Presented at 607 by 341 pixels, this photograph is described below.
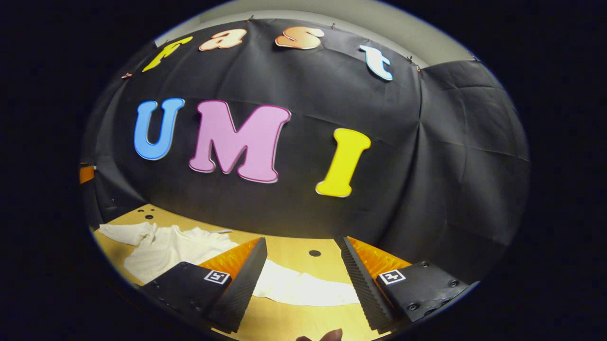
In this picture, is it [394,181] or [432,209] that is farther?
[394,181]

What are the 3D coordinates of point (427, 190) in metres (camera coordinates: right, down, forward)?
(0.569, 0.086, 0.527)

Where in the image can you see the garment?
[170,246]

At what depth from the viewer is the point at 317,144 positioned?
0.547 m

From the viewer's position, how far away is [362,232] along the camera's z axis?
73.2 cm

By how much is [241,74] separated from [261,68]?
7.7cm

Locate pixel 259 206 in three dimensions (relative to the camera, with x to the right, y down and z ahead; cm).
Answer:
(-18.9, 15.4, 60.0)

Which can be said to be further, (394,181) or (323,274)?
(394,181)

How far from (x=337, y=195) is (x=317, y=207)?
0.105m

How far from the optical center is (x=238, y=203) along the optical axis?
582 mm

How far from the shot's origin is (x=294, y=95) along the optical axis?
480mm

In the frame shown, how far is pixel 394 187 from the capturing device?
2.201 ft

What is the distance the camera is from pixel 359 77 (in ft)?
1.588

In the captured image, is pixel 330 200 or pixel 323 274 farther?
pixel 330 200

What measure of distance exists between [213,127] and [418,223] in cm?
96.9

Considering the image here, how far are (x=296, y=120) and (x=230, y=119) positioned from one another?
0.239 metres

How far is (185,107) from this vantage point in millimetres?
414

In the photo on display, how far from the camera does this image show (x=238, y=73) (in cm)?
41.3
